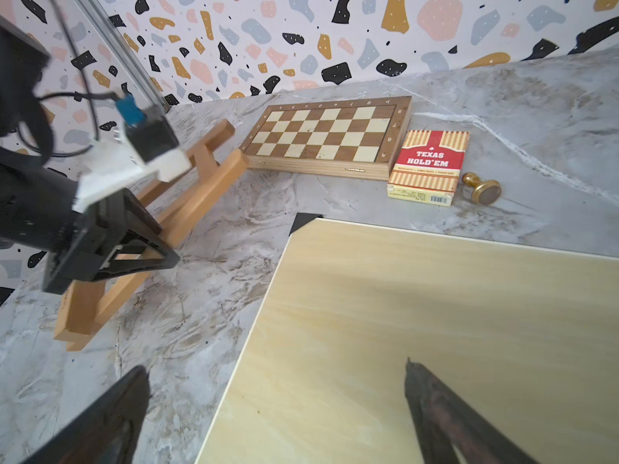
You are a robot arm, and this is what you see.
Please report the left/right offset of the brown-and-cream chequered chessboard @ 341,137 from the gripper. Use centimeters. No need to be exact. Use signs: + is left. -8
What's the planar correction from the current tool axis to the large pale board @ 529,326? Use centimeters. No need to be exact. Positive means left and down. -19, +6
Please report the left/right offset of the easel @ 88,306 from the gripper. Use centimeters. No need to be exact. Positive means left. +20
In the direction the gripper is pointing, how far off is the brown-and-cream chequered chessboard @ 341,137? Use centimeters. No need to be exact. 31
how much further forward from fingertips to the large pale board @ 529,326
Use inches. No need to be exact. 3
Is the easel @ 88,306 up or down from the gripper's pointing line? down
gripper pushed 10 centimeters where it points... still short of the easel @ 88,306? yes
